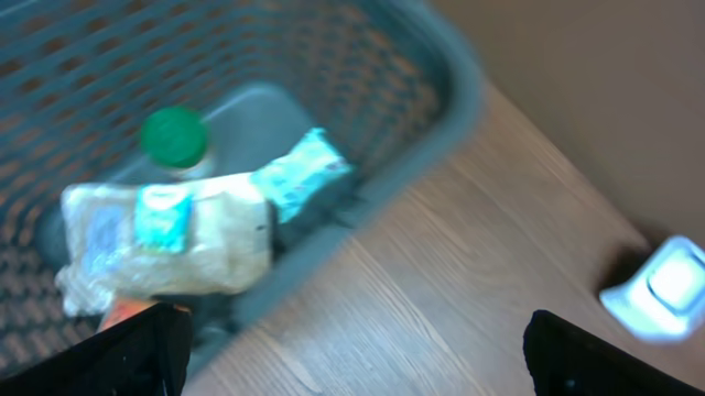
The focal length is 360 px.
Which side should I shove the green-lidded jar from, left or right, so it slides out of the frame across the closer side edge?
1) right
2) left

1

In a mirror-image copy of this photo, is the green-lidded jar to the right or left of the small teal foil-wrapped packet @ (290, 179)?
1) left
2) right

2

